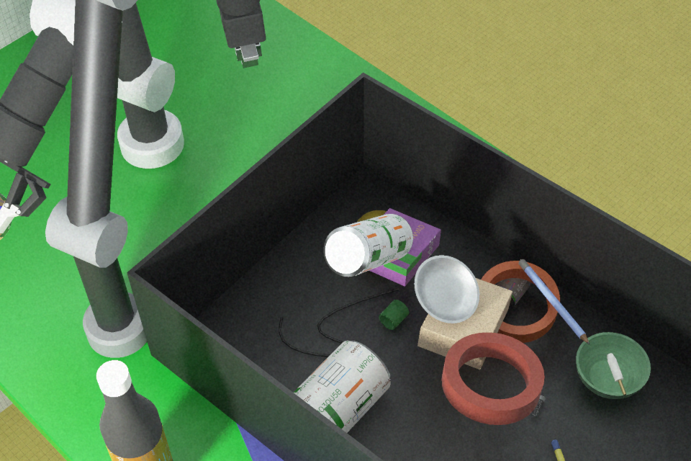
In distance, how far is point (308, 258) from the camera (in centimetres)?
140.0

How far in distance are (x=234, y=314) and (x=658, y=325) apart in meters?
0.508

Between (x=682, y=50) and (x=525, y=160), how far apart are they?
0.572 metres

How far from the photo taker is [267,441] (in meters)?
1.225

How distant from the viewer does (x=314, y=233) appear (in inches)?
56.05

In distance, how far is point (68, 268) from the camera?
1.399m

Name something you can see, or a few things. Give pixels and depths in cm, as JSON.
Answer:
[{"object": "bowl", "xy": [447, 289], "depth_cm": 124.2}]

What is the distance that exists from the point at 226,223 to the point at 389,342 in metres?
0.242

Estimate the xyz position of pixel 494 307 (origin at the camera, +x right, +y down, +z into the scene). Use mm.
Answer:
(170, 88, 1243)

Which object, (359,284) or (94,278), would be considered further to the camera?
(359,284)

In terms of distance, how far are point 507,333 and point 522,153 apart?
1358mm

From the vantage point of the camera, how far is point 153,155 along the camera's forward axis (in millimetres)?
1477

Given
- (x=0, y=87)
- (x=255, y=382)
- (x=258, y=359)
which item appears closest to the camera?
(x=255, y=382)

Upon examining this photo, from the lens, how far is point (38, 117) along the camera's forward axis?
1181 mm

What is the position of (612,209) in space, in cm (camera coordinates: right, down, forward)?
(60.2, -4.6, 247.0)

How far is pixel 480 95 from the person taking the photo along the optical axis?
2699 millimetres

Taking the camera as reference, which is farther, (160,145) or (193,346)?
(160,145)

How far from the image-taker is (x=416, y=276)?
3.996 feet
